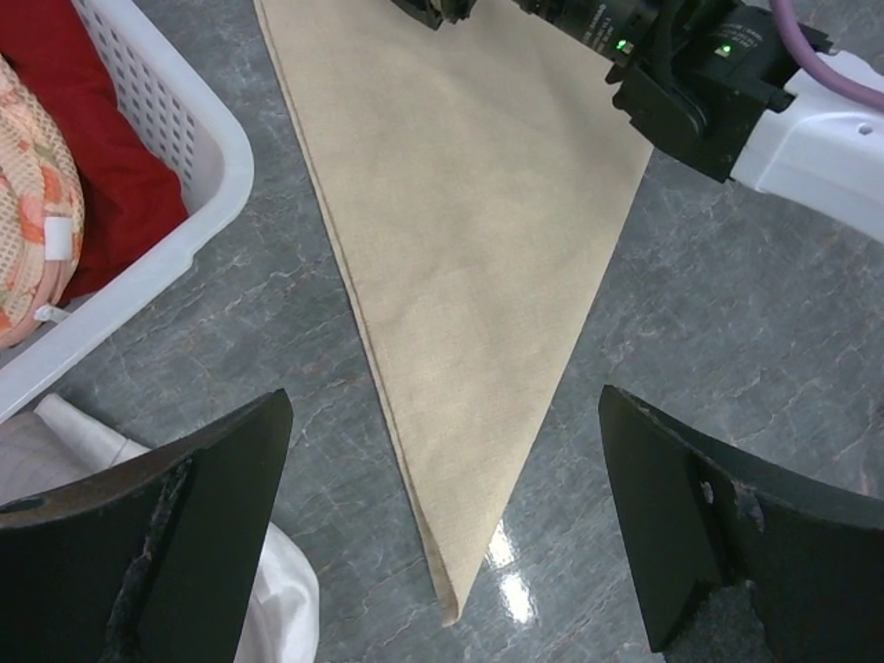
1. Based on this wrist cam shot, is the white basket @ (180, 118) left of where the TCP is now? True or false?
True
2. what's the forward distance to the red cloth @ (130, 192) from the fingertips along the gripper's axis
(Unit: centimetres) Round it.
The red cloth @ (130, 192): 17 centimetres.
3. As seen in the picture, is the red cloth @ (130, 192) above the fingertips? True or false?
True.
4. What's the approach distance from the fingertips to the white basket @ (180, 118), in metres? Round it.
Roughly 0.18 metres ahead of the tips.
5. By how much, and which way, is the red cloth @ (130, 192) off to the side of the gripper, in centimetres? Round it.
It's 17 centimetres to the left.
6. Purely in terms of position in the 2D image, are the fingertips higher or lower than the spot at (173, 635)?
In the 2D image, the fingertips appear higher than the spot at (173, 635).
